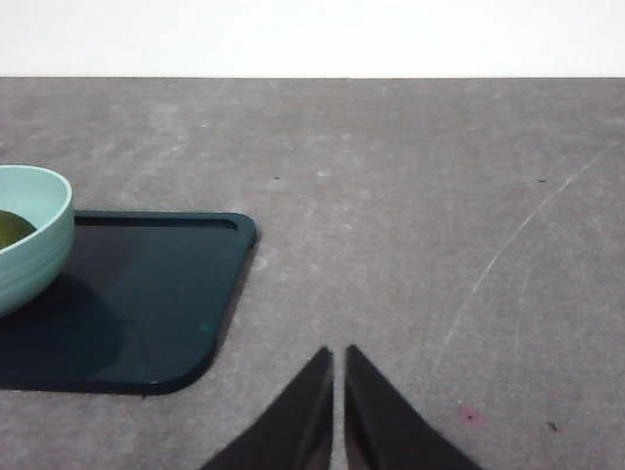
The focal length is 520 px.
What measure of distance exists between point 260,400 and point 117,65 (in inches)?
23.46

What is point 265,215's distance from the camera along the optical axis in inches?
15.84

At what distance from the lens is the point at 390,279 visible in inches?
12.99

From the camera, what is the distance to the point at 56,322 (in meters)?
0.307

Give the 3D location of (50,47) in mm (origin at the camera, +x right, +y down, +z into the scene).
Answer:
(-343, -247, 709)

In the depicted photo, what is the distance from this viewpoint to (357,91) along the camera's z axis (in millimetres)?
641

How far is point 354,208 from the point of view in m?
0.405

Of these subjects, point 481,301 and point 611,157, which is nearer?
point 481,301

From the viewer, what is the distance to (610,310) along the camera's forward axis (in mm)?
297

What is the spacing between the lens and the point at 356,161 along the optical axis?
47.8 centimetres

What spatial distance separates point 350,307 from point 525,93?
434 millimetres

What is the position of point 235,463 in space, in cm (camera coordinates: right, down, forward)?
(-1.1, 3.3, 7.6)

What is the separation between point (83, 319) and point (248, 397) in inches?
4.59

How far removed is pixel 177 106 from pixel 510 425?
1.665 ft

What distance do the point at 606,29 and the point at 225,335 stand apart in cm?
59.7

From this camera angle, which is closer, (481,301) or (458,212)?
(481,301)

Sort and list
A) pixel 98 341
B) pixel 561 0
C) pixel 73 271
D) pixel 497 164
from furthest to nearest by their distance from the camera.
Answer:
1. pixel 561 0
2. pixel 497 164
3. pixel 73 271
4. pixel 98 341

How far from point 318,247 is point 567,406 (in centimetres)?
18.2

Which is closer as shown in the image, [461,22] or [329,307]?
[329,307]

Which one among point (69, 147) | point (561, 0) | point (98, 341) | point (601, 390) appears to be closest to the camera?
point (601, 390)

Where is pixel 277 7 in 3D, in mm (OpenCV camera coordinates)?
(-43, -279, 649)

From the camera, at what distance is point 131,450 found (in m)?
0.238

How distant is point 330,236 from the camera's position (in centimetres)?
37.5
